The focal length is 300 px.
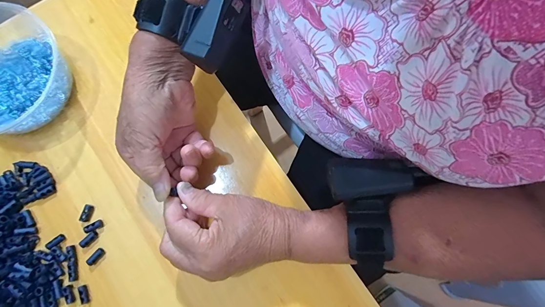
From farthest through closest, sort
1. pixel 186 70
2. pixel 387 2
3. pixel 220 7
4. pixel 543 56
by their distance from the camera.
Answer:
pixel 186 70 → pixel 220 7 → pixel 387 2 → pixel 543 56

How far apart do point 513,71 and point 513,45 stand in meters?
0.013

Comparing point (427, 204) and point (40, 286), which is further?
point (40, 286)

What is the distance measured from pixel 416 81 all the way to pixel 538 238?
144 millimetres

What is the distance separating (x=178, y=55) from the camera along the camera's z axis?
0.270 m

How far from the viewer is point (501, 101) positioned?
0.154 meters

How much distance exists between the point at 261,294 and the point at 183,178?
0.473 ft

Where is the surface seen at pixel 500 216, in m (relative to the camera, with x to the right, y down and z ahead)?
(0.167, 0.046, 0.218)

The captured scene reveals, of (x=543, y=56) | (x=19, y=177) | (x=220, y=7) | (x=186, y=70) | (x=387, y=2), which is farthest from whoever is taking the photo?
(x=19, y=177)

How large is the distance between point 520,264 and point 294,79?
23.9cm

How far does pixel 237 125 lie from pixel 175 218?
0.418 ft

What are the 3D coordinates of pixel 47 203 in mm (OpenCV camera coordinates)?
(-248, 55, 328)

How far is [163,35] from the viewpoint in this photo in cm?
25.4

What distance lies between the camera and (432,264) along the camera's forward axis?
0.237 m

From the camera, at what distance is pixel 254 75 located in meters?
0.422

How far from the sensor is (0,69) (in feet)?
1.122

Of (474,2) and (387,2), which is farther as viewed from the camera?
(387,2)

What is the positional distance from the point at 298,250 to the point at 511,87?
7.71 inches

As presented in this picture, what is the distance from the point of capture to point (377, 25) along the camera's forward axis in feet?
0.618

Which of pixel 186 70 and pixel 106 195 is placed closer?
pixel 186 70

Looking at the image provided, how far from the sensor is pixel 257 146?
342 millimetres

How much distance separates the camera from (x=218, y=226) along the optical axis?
0.263 meters

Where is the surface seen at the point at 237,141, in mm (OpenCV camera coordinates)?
(-40, -14, 343)
